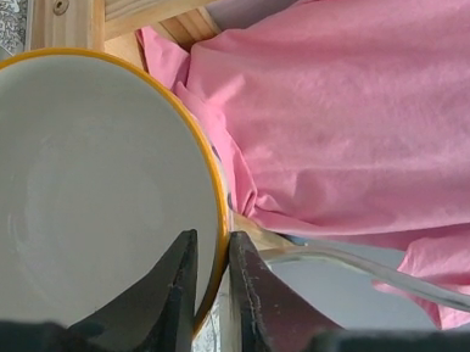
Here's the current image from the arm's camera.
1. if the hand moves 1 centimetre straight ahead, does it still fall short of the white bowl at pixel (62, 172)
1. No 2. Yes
2. Yes
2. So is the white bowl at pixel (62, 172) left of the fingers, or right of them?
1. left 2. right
1. left
